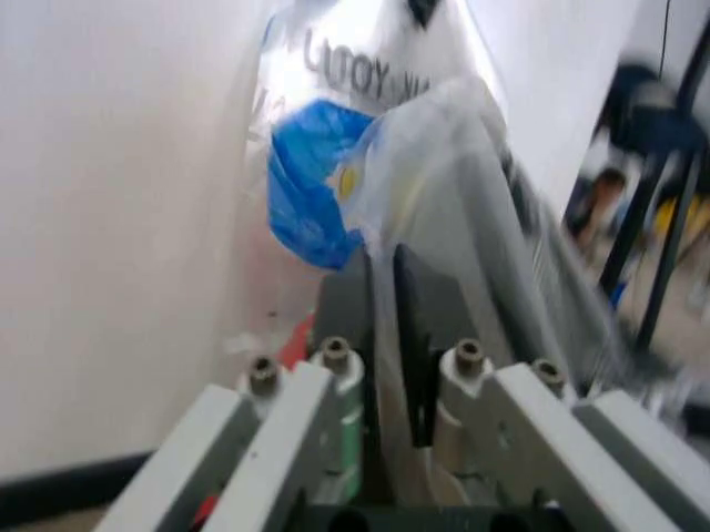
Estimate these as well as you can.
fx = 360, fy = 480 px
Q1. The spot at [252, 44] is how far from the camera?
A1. 36.8cm

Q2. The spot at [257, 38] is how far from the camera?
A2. 36.8cm

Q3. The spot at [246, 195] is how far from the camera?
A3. 36.1cm

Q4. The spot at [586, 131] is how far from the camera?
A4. 70.1cm

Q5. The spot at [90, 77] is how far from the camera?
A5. 31.3cm

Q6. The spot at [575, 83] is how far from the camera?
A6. 63.8cm

